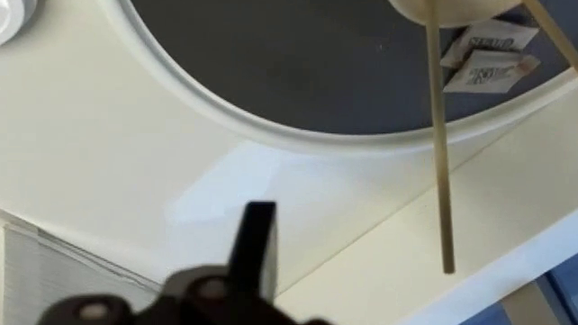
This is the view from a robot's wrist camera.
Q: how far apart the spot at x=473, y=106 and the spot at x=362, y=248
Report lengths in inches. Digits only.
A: 9.2
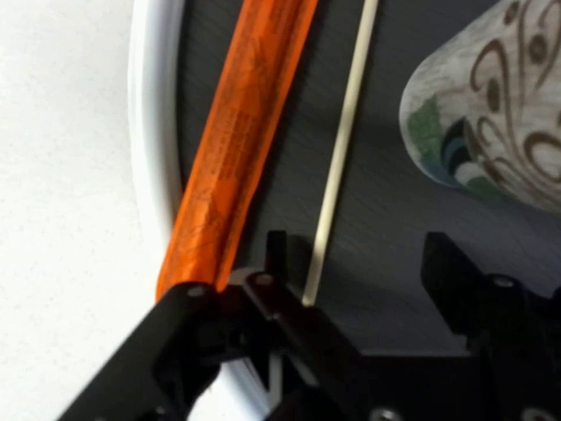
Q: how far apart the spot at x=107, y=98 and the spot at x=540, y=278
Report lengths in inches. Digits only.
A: 8.1
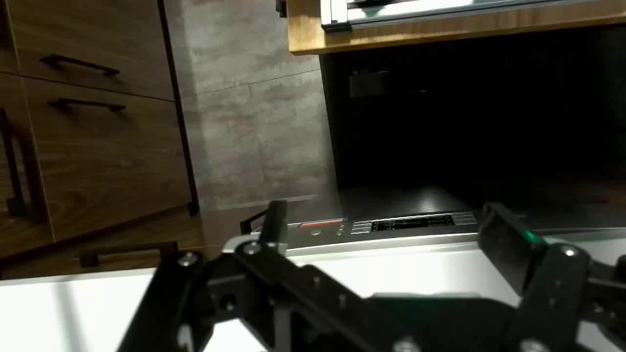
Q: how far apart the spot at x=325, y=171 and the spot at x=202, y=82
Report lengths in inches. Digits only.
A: 24.0
